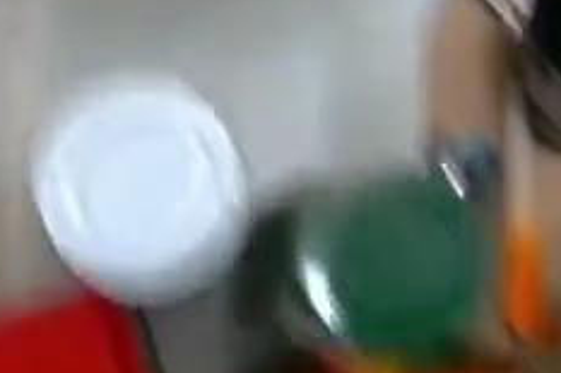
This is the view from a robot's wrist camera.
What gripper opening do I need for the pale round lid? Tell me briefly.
For the pale round lid, the width is 4.4 centimetres.
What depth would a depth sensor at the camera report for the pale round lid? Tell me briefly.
From the lens, the pale round lid is about 16.6 centimetres away.
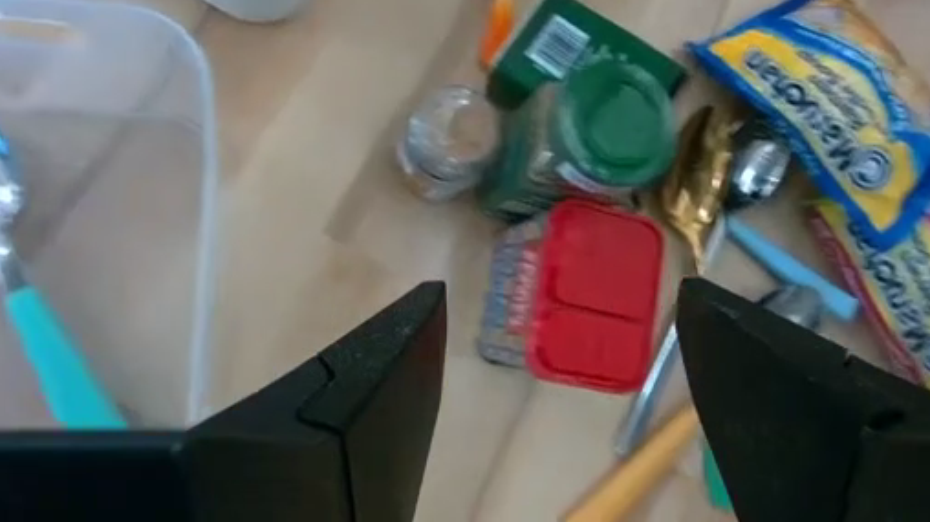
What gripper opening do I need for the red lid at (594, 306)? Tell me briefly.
For the red lid at (594, 306), the width is 4.6 centimetres.
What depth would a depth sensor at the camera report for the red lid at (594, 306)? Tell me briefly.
From the lens, the red lid at (594, 306) is about 21.0 centimetres away.
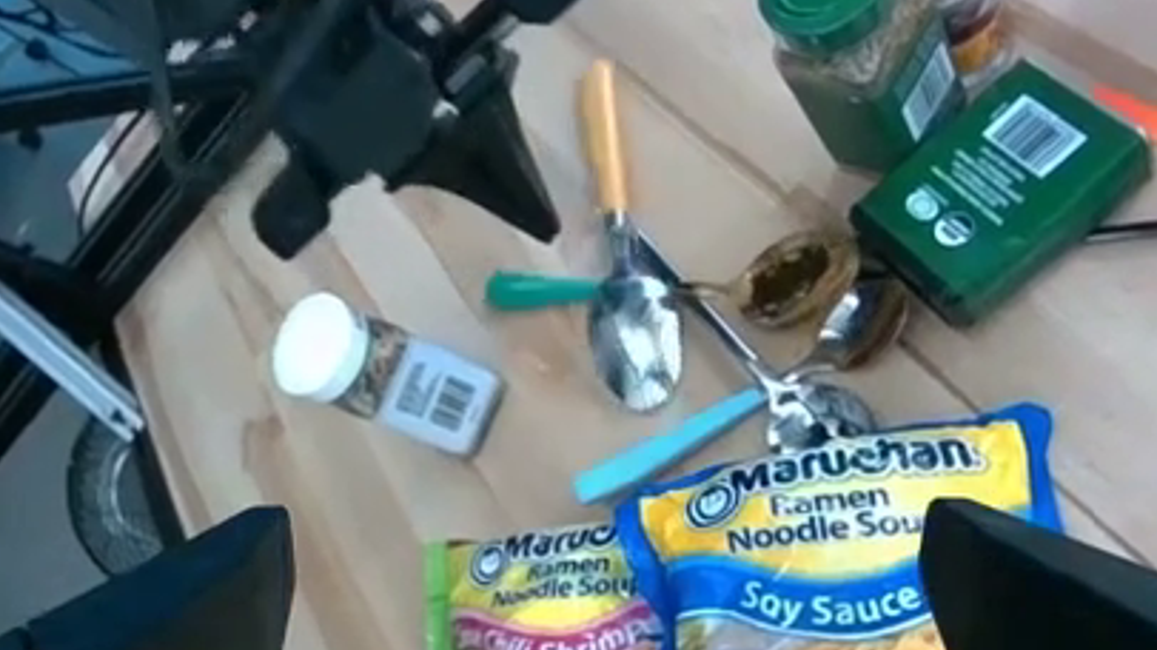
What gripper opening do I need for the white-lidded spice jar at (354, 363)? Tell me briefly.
For the white-lidded spice jar at (354, 363), the width is 3.9 centimetres.
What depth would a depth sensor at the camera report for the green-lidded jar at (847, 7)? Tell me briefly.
From the lens, the green-lidded jar at (847, 7) is about 28.8 centimetres away.
